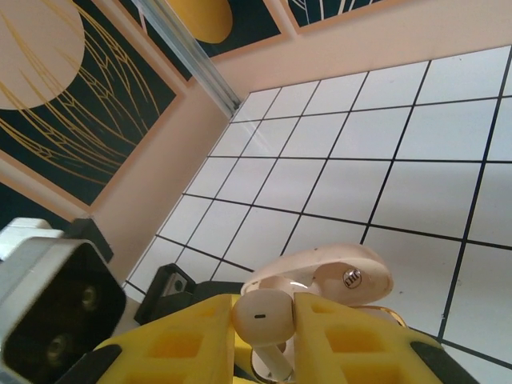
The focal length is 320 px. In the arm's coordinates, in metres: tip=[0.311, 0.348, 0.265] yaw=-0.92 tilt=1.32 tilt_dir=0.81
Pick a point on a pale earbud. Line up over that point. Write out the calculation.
Pale earbud: pixel (262, 317)
Going straight down, the gripper lands at: (262, 311)
Gap right in the picture ≈ 0.003 m
Gap up in the picture ≈ -0.005 m
Picture right, in the arm's axes = (cos(yaw), sin(yaw)) = (cos(-0.92), sin(-0.92)) = (0.606, -0.796)
Picture up, in the arm's axes = (-sin(yaw), cos(yaw)) = (0.796, 0.606)
Move = gap right · picture right + gap up · picture up = 0.003 · (0.606, -0.796) + (-0.005) · (0.796, 0.606) = (-0.002, -0.005) m
Goal = tip + move = (0.311, 0.348) + (-0.002, -0.005) = (0.309, 0.343) m
Length of the move = √((-0.002)² + (-0.005)²) = 0.005 m
Lined up already (within 0.02 m)? 0.005 < 0.02, so yes
